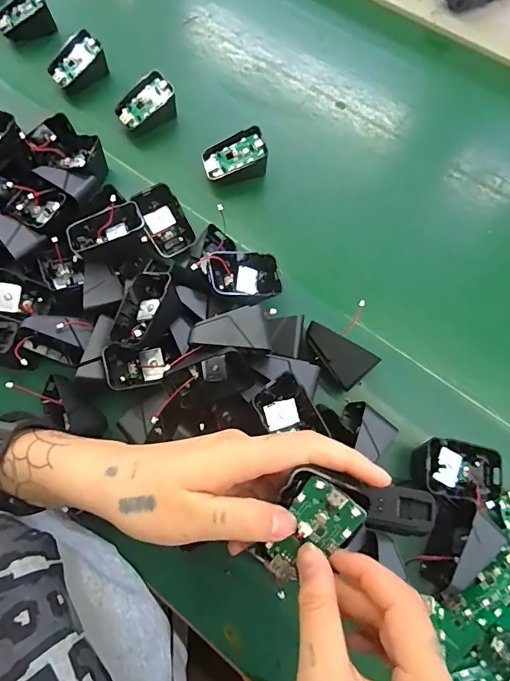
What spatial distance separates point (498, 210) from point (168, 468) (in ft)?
1.56

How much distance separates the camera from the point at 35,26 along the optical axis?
0.55 m

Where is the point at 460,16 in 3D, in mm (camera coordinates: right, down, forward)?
(268, -422, 577)

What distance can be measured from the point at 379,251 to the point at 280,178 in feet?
0.48

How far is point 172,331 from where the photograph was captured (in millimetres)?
395

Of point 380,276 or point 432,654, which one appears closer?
point 432,654

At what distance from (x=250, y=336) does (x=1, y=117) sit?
0.37 m

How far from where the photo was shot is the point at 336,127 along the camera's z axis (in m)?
0.52

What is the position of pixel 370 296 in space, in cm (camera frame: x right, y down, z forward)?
(13.7, -5.3, 53.2)

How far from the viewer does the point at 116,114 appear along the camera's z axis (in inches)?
20.22

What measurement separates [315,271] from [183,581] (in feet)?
1.13

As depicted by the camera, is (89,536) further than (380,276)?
No

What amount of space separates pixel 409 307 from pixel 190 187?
29.1cm

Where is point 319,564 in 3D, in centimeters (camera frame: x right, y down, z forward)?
(3.3, 11.3, 22.9)

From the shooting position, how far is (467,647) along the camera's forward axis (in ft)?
1.14

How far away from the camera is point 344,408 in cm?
41.1

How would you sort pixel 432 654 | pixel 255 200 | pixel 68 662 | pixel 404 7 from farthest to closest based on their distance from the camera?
pixel 404 7 > pixel 255 200 > pixel 68 662 > pixel 432 654

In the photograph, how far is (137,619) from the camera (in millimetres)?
339

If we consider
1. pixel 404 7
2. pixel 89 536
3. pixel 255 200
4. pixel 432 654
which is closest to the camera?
pixel 432 654

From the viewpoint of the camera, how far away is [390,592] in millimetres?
210

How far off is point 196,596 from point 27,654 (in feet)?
0.59

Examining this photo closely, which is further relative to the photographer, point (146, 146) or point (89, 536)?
point (146, 146)

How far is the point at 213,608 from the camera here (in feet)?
1.21
